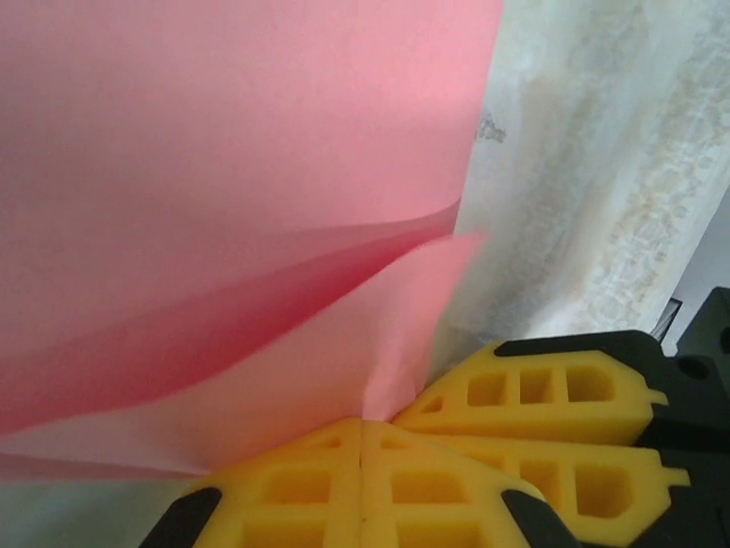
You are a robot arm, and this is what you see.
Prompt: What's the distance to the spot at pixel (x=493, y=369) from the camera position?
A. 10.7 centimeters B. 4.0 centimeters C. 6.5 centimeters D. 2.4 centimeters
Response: A. 10.7 centimeters

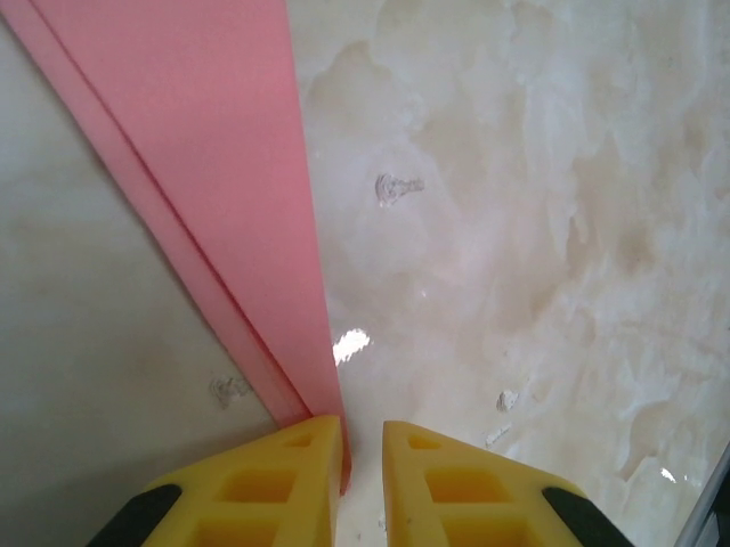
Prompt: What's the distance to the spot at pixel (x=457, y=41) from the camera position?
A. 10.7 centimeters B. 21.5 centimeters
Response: A. 10.7 centimeters

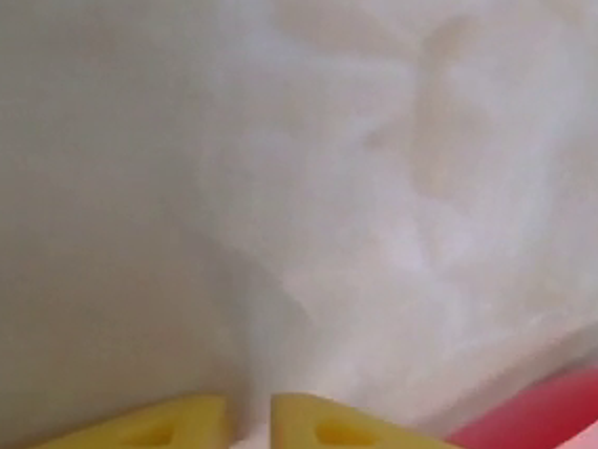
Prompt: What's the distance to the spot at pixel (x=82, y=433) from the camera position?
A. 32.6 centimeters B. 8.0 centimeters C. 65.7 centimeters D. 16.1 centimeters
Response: B. 8.0 centimeters

